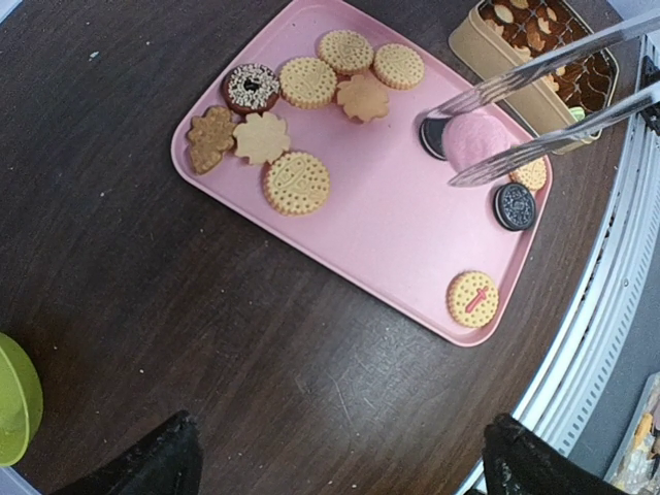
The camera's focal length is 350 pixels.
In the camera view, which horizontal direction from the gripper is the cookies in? left
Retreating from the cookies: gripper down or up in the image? down
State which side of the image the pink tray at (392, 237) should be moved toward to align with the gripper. left
